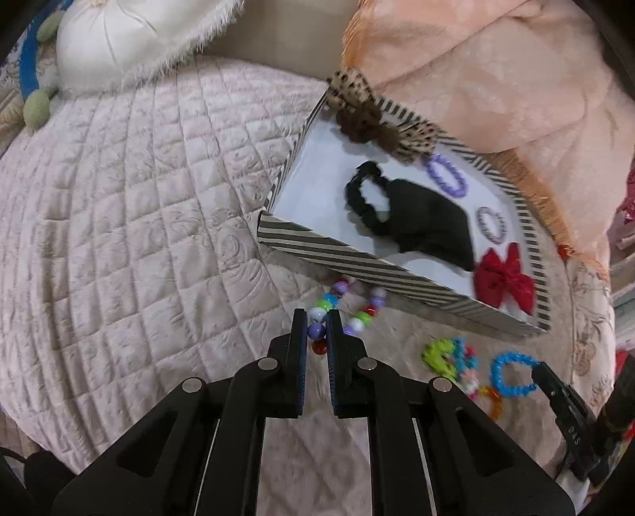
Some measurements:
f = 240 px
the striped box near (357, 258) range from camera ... 14.1 centimeters
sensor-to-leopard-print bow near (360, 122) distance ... 20.0 centimeters
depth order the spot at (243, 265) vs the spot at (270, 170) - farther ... the spot at (270, 170)
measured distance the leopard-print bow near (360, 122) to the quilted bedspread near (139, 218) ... 20.7 centimeters
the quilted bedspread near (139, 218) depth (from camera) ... 14.9 centimeters
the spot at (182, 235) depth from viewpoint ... 15.5 centimeters
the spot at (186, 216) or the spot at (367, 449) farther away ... the spot at (186, 216)
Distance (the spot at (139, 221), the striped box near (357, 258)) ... 15.9 centimeters
